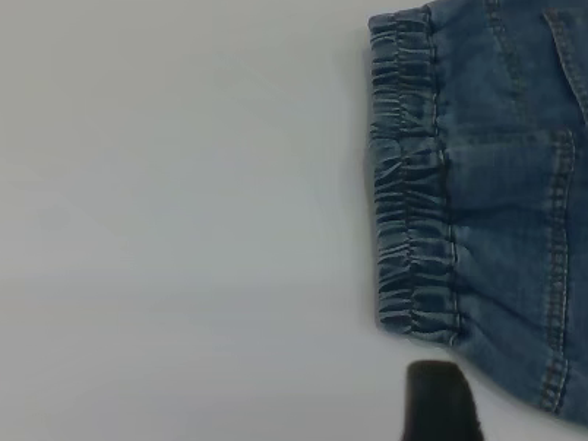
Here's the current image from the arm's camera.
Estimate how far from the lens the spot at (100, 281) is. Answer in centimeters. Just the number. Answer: 50
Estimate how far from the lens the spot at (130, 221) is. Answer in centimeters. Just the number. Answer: 53
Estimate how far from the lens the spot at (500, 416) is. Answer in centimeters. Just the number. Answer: 46
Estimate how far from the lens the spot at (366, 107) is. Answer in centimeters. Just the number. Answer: 58
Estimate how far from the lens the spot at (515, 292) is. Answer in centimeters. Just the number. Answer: 49
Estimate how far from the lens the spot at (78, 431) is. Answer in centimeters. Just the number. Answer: 45
